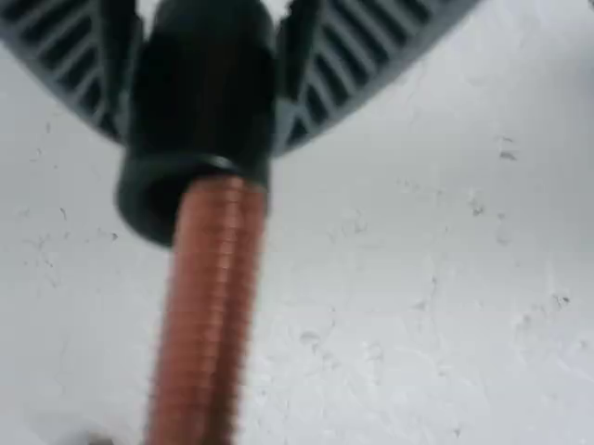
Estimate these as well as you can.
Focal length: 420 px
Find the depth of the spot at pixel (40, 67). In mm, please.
Roughly 86 millimeters.
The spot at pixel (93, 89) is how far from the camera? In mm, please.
Roughly 95 millimeters.
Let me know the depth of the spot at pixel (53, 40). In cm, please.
Roughly 8.3 centimeters.
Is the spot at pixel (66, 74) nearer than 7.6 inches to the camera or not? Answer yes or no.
Yes.
